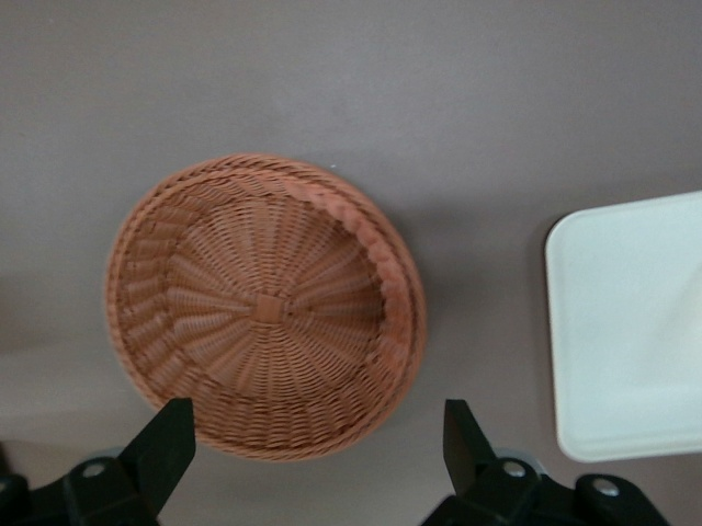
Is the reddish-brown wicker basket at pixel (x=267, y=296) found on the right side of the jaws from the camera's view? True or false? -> false
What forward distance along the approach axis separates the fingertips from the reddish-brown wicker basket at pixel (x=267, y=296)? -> approximately 0.254 metres
